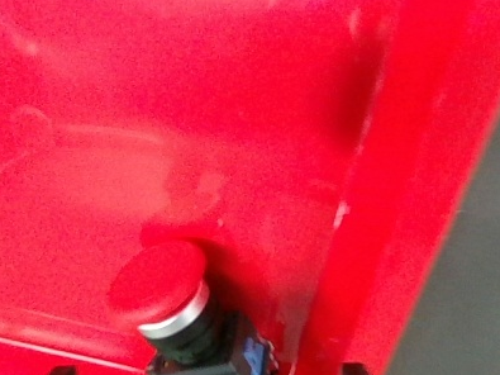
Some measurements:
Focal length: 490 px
camera-to-red-capped button distance = 6.6 inches
the red-capped button width across = 1.4 inches
